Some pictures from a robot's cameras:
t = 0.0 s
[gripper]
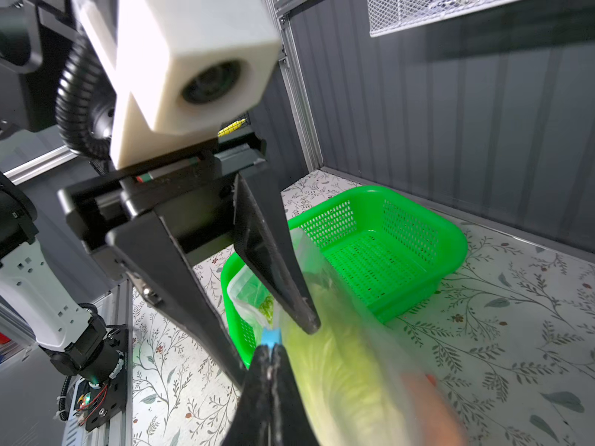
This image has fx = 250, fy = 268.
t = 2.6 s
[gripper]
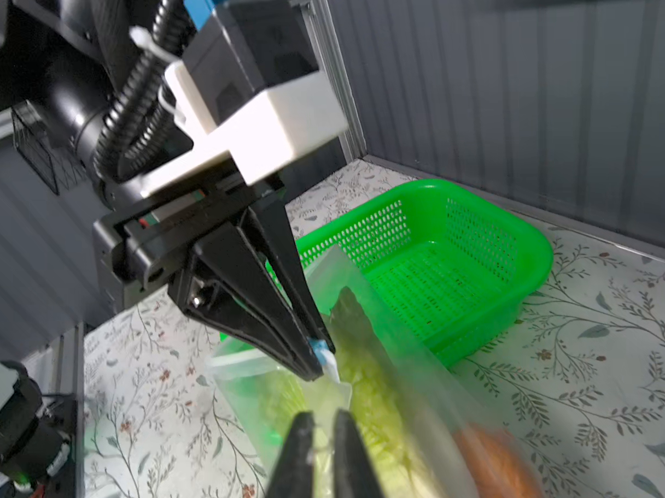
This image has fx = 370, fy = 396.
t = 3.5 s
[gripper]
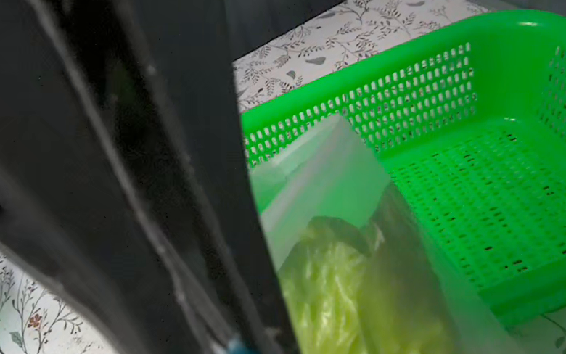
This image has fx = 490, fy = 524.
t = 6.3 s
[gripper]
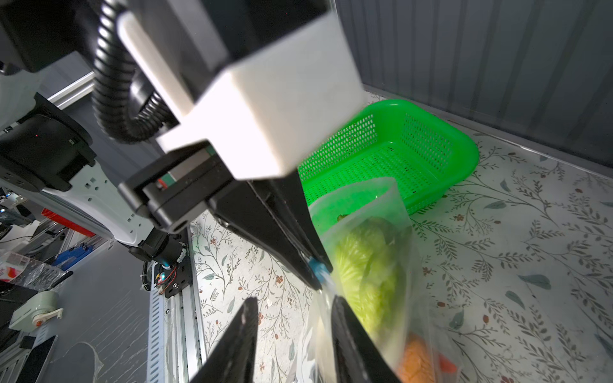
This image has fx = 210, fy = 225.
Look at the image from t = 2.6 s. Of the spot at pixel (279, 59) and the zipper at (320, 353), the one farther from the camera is the zipper at (320, 353).
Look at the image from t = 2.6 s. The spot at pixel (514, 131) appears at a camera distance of 575 millimeters.
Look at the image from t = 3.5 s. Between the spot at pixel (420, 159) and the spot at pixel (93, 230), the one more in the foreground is the spot at pixel (93, 230).
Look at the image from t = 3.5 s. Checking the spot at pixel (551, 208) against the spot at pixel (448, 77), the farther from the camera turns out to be the spot at pixel (448, 77).
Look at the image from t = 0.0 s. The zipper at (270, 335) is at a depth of 107 millimeters.
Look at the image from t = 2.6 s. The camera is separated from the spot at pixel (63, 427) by 552 millimeters.
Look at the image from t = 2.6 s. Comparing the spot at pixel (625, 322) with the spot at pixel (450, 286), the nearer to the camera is the spot at pixel (625, 322).
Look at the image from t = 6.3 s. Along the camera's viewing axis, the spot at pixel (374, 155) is 534 millimeters out.
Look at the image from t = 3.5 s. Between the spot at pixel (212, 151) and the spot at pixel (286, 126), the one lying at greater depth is the spot at pixel (286, 126).
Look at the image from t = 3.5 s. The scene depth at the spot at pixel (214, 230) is 71 millimeters.
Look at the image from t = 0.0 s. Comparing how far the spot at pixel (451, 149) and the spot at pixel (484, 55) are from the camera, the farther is the spot at pixel (451, 149).
